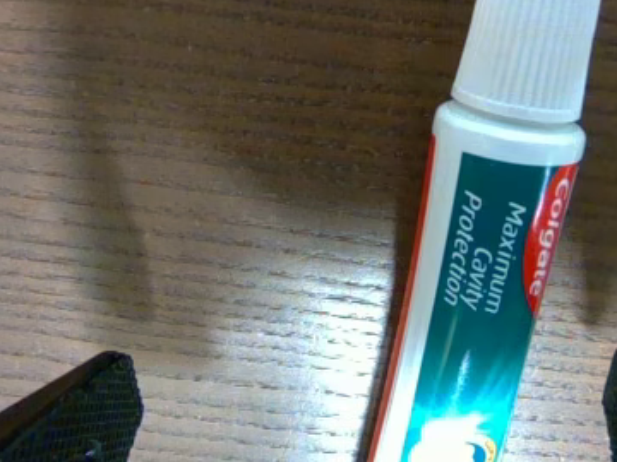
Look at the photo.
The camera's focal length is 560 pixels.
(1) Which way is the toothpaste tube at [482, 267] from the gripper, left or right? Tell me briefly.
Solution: Pretty sure it's right.
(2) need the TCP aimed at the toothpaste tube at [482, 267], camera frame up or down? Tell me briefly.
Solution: The gripper should go up.
